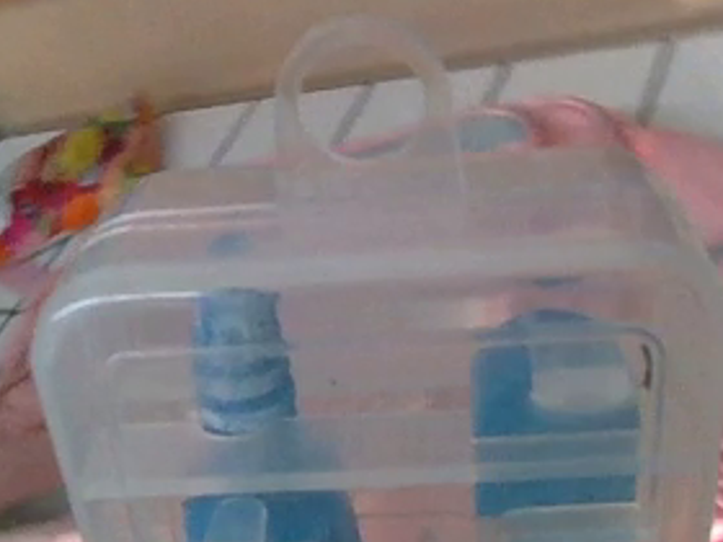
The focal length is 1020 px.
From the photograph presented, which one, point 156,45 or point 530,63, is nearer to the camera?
point 530,63

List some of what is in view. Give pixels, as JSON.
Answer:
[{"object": "clear plastic supply box", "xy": [388, 424]}]

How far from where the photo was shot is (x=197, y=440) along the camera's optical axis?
62 mm

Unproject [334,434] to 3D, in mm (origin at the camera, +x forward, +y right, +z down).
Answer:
(61, -2, 10)

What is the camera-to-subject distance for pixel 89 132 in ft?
2.428

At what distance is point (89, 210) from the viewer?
27.29 inches

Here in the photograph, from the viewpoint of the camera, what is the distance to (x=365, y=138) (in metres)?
0.626

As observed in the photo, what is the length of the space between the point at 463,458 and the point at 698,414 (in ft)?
0.047

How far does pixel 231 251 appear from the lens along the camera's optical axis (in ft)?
0.199

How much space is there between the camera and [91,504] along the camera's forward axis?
6.5 centimetres

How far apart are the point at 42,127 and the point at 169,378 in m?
0.900

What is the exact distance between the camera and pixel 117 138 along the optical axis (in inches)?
28.77

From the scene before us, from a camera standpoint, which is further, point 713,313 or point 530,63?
point 530,63

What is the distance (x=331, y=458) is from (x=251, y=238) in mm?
14

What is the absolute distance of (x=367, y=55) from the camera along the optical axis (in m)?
0.707

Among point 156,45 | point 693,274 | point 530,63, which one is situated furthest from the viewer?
point 156,45

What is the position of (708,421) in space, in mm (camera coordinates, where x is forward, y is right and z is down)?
(60, 21, 9)

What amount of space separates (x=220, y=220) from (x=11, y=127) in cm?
94.4
